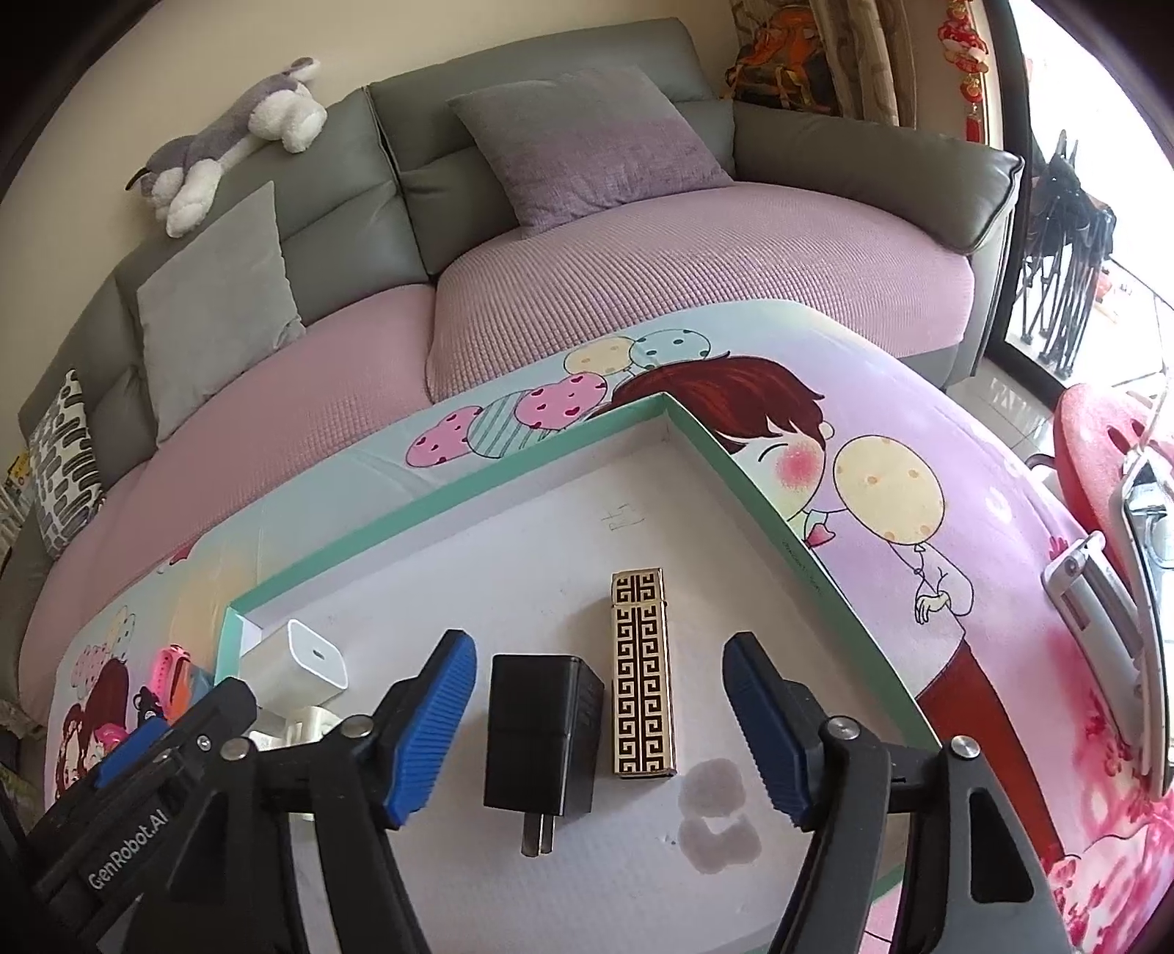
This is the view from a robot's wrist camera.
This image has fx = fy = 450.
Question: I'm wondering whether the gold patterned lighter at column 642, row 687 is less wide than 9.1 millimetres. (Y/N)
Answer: N.

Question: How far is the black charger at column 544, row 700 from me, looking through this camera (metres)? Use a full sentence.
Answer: Along the camera's viewing axis, the black charger at column 544, row 700 is 0.128 metres out.

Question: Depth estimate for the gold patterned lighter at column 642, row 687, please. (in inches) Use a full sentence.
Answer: From where the picture was taken, the gold patterned lighter at column 642, row 687 is about 5.8 inches away.

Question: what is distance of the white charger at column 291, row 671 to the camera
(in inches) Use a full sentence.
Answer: The white charger at column 291, row 671 appears at a camera distance of 6.2 inches.

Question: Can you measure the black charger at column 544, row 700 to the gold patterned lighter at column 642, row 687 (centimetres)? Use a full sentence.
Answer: The black charger at column 544, row 700 and the gold patterned lighter at column 642, row 687 sit about 3.7 centimetres from each other.

